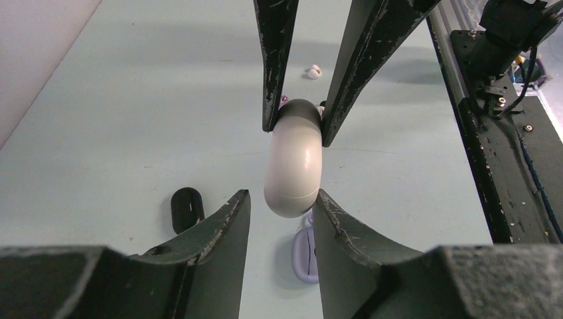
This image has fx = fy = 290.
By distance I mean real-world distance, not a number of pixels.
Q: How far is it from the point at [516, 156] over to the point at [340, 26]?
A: 38.0 cm
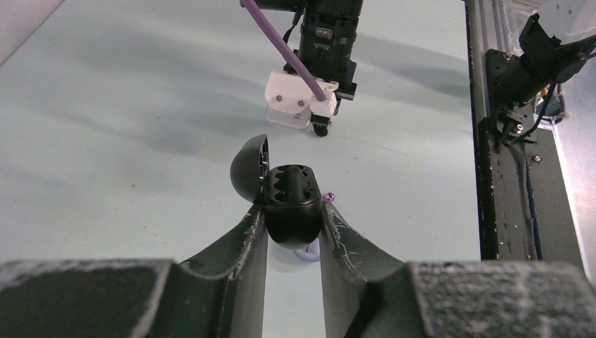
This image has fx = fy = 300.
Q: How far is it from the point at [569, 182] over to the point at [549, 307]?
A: 58.4 cm
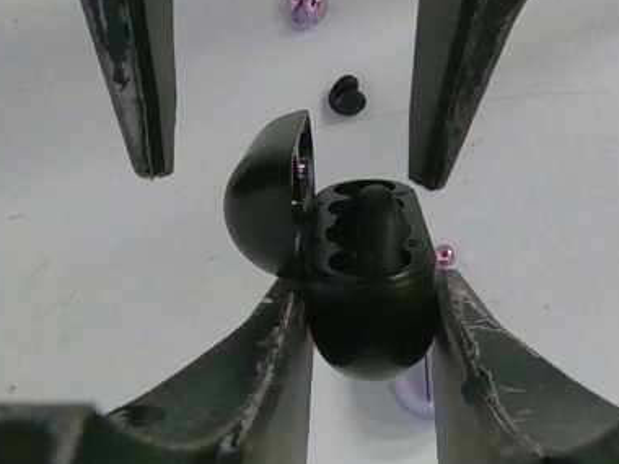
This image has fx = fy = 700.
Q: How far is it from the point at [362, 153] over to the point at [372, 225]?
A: 30.1 cm
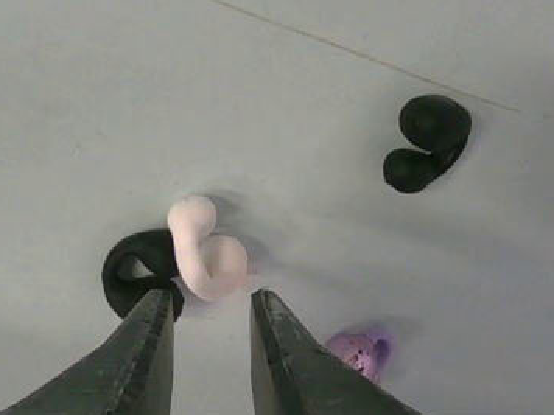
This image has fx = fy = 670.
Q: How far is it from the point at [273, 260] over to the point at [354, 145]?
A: 3.9 cm
